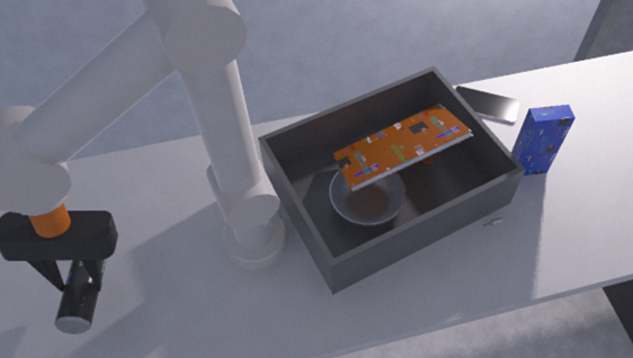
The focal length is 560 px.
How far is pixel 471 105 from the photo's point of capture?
4.069 feet

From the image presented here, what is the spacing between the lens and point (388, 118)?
3.973 ft

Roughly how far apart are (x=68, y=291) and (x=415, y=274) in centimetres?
58.5

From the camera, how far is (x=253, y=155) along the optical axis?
2.748 feet

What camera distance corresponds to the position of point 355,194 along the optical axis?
3.692 ft

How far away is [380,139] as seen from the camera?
111.9 cm

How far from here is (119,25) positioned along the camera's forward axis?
4.508 ft

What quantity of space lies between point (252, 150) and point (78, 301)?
375 mm

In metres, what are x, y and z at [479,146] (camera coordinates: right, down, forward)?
(0.326, -0.064, 1.105)

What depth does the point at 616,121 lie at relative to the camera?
120.9 centimetres

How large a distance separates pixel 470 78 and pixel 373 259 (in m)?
1.05

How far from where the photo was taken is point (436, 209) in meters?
0.97

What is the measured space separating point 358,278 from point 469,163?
1.150 feet

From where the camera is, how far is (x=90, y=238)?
815 mm

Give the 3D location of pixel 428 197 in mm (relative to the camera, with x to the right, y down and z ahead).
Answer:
(225, 37, 1118)

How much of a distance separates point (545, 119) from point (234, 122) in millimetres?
576

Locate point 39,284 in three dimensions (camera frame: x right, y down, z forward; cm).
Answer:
(-49.8, 19.0, 105.7)

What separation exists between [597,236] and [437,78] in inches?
17.32
